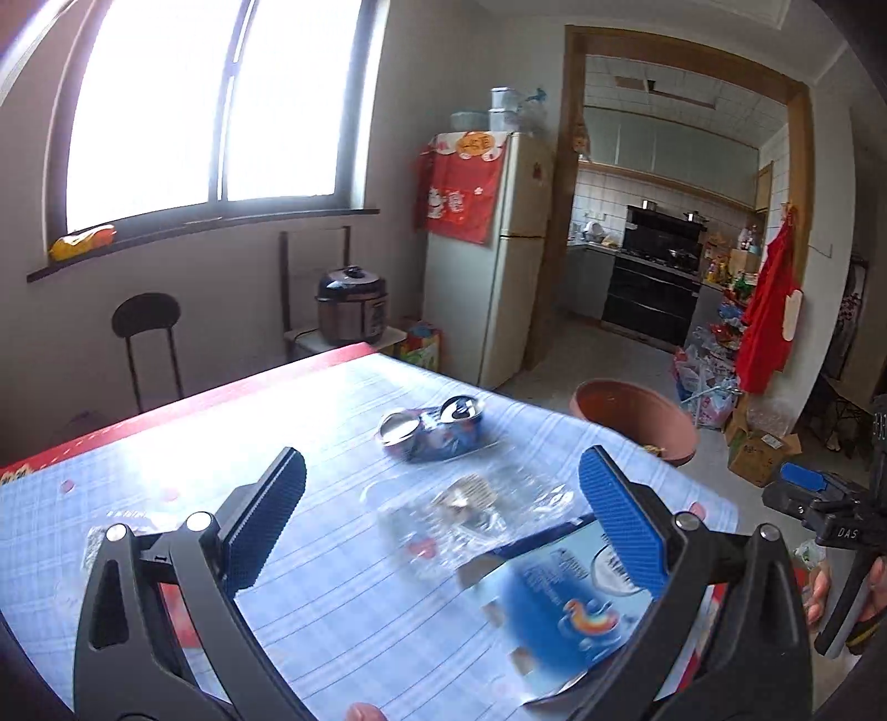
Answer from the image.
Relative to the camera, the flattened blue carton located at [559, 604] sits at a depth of 7 inches.
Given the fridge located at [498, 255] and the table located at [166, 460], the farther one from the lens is the fridge.
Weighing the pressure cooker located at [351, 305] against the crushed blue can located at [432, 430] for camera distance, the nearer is the crushed blue can.
